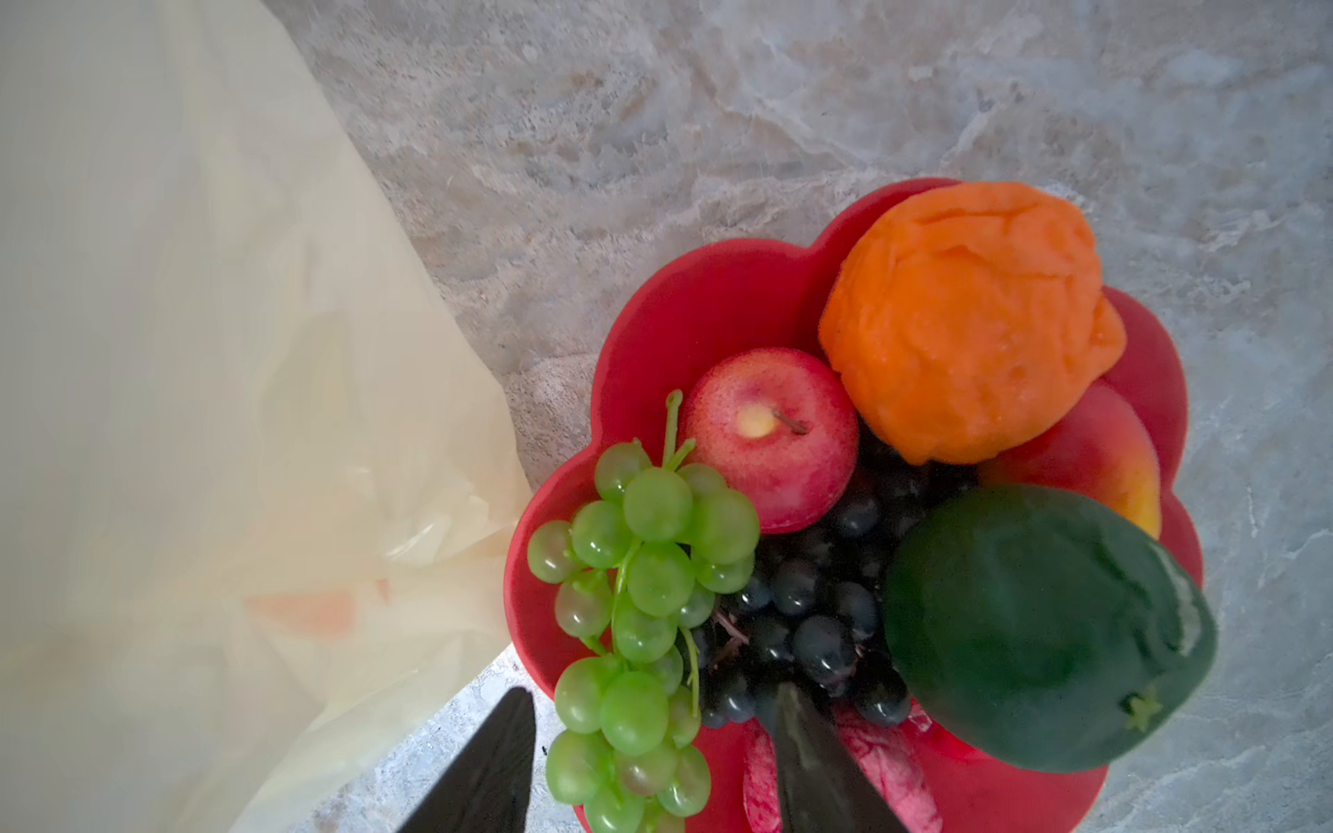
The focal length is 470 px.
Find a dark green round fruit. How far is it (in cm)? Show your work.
Location: (1052, 632)
Edge pixels: (951, 731), (1128, 521)
Size in pixels = √((1128 − 951)² + (731 − 521)²) = 275 px
Actual size ≈ 6.8 cm
Distance from the camera = focal length × actual size / size in pixels = 470 × 6.8 / 275 = 11.6 cm
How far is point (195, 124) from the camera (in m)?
0.170
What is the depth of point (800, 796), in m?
0.077
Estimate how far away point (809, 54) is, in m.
0.187
